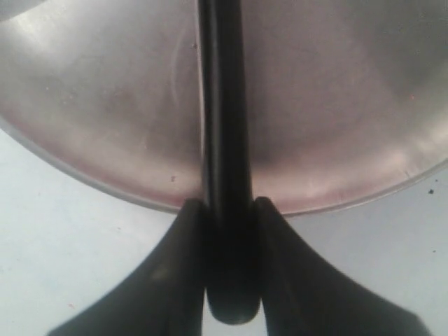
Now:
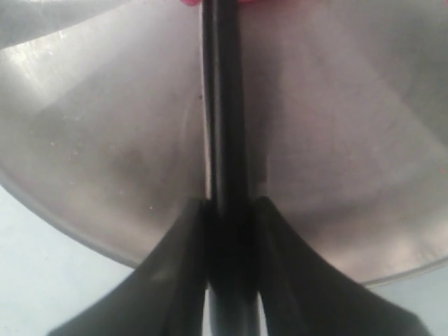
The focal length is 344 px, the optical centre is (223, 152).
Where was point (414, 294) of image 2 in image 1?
[380, 227]
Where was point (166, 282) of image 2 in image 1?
on the gripper
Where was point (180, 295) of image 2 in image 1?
on the gripper
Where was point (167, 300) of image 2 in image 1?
on the gripper
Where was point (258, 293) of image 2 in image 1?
on the gripper
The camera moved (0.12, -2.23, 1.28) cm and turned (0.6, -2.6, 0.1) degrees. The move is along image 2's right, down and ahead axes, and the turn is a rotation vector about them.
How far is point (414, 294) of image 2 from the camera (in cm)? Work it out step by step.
Match in image 1: (380, 227)
Lens distortion: small
With the camera's turn undone = (380, 227) rotated by (-0.6, 2.6, -0.1) degrees = (400, 232)
Parallax in y = 232 - 294 = -62 px
Pixels from centre = 232 - 152 = 80 px
Depth = (focal length * move down - pixels from centre * move ahead) / parallax = (344 * (-2.23) - 80 * 1.28) / (-62) = (-767.12 - 102.4) / (-62) = -869.52 / (-62) = 14.0 cm
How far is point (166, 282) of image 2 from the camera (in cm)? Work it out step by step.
Match in image 1: it moves with the camera, so can't triangulate
Depth ≈ 7.4 cm
